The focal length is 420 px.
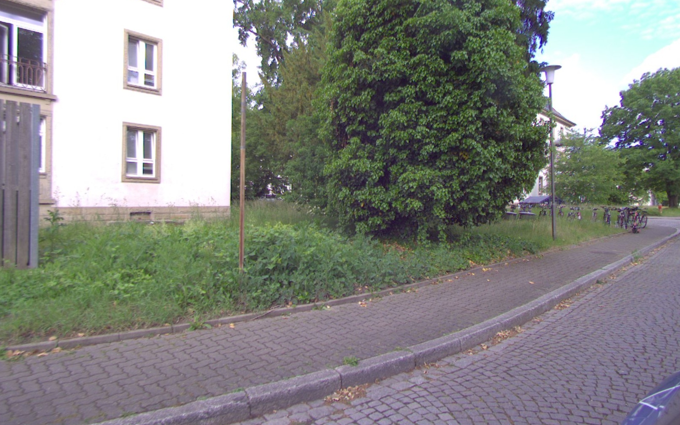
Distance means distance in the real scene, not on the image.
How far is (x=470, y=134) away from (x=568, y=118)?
187 ft

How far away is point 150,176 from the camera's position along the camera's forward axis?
1654cm

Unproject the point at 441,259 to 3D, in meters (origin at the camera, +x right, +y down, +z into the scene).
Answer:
(1.87, 0.83, 7.84)

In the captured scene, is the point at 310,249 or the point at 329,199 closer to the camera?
the point at 310,249

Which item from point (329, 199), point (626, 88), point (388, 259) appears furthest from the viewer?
point (626, 88)

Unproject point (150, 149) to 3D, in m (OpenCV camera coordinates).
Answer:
(-7.84, -2.49, 16.74)

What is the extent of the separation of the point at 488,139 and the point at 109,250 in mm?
7246

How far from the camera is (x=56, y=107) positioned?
1396 centimetres

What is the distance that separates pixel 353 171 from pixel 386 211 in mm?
1099

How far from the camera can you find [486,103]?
8518 millimetres

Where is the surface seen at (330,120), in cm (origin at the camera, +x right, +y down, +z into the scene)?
(-22, -201, 937)

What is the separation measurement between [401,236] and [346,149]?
2.34 metres

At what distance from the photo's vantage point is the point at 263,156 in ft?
102

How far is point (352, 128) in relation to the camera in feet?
30.4

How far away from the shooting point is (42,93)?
13.5 meters

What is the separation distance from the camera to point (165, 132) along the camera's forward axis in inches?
665

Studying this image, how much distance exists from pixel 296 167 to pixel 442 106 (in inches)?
235

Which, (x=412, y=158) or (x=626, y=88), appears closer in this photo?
(x=412, y=158)

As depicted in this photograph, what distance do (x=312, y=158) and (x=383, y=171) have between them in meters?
4.26

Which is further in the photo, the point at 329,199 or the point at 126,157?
the point at 126,157

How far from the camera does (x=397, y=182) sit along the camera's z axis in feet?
29.5

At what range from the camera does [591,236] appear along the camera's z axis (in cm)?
1551

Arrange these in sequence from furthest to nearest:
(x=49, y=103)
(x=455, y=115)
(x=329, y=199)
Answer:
1. (x=49, y=103)
2. (x=329, y=199)
3. (x=455, y=115)
